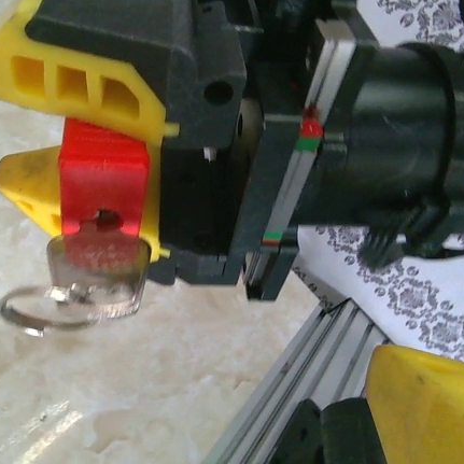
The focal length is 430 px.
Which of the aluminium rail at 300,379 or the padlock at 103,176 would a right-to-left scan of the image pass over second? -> the padlock
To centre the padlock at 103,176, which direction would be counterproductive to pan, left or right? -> right
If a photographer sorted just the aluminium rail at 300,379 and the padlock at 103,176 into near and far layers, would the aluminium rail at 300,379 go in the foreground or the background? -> the background
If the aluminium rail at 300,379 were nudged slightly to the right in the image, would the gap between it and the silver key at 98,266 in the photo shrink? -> no
